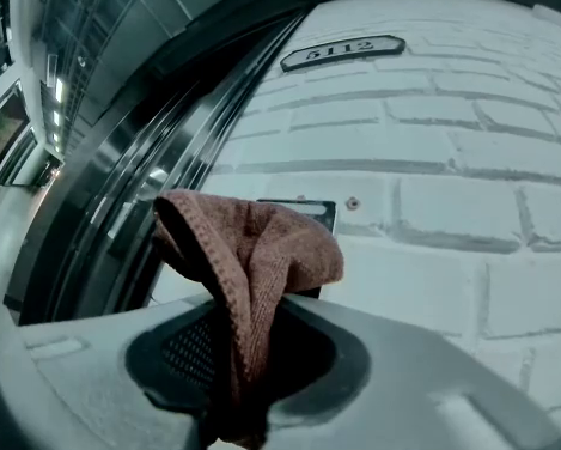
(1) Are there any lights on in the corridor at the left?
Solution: Yes, overhead lights are on.
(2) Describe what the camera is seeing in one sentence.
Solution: A brown cloth is held at the gripper in front of a white brick wall with a 5112 sign, next to a dark door frame and a corridor on the left.
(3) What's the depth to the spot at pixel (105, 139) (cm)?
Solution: About 121.6 cm.
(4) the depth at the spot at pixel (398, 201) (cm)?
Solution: About 14.2 cm.
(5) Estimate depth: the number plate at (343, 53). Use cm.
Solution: About 25.8 cm.
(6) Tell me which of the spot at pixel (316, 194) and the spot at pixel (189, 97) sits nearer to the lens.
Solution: The spot at pixel (316, 194).
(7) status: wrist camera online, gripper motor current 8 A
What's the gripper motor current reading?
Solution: 8 A
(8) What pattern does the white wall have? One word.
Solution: Brick
